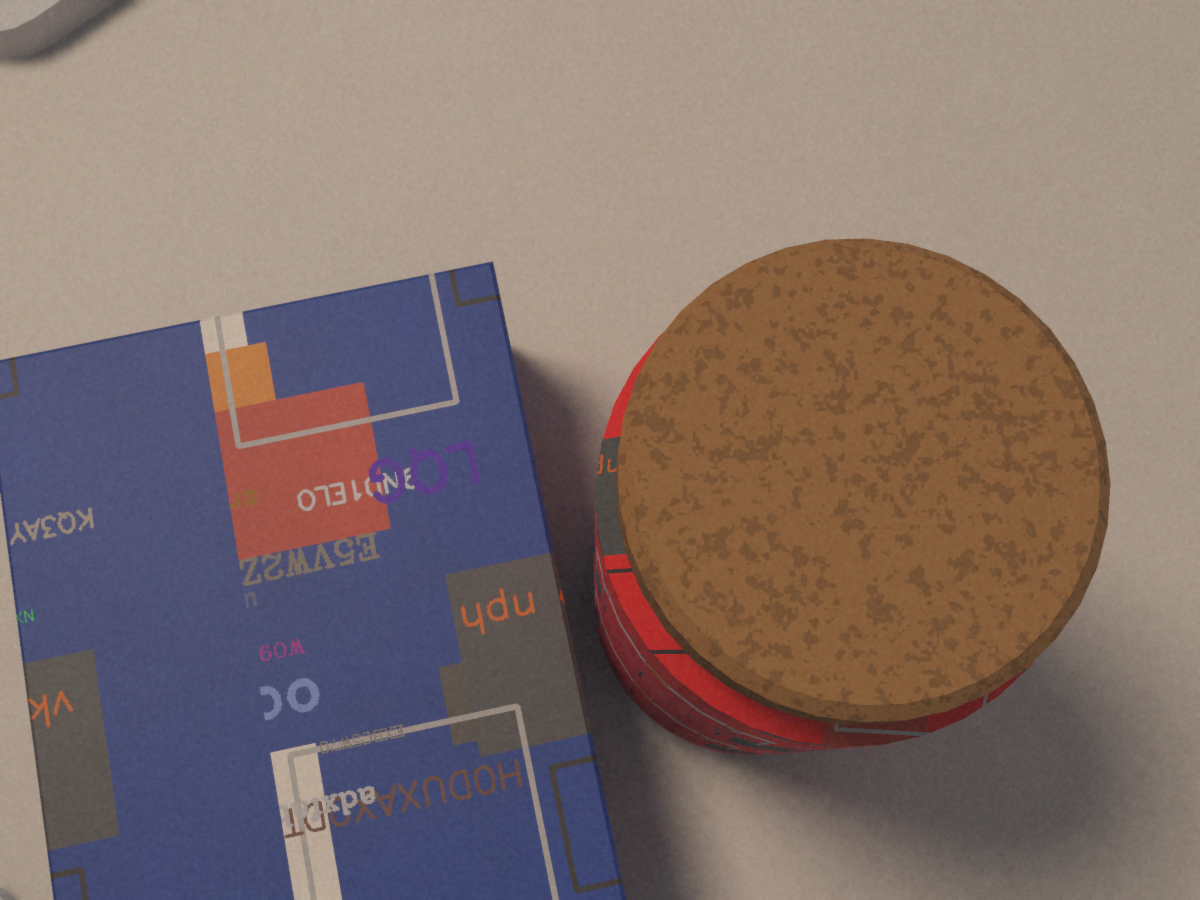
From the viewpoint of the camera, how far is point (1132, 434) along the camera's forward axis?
0.35 metres

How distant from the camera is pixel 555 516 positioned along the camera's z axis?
344 mm

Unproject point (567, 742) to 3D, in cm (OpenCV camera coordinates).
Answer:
(-0.6, 5.4, 27.4)

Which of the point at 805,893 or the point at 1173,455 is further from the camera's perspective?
the point at 1173,455

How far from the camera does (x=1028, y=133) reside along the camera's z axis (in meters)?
0.36

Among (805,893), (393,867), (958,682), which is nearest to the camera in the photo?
(958,682)

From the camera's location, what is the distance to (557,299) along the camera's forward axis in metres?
0.35

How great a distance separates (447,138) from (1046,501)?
21.3cm

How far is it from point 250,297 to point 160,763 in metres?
0.12

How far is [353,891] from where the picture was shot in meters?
0.27

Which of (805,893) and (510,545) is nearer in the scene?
(510,545)

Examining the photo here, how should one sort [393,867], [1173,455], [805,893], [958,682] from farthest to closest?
[1173,455] → [805,893] → [393,867] → [958,682]

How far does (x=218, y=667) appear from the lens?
0.28 meters

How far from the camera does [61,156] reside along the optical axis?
36.1cm

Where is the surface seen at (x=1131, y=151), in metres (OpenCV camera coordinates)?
(0.130, -0.073, 0.363)

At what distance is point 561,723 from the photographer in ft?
0.90

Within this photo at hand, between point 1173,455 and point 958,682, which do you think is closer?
point 958,682

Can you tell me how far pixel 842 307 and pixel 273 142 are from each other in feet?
0.68

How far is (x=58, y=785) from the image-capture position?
272mm

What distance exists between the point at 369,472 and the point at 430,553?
2.0 centimetres

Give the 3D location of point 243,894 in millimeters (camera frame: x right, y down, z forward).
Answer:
(-64, 80, 268)

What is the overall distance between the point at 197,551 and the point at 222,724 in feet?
0.11

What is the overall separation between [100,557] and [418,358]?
0.07 metres
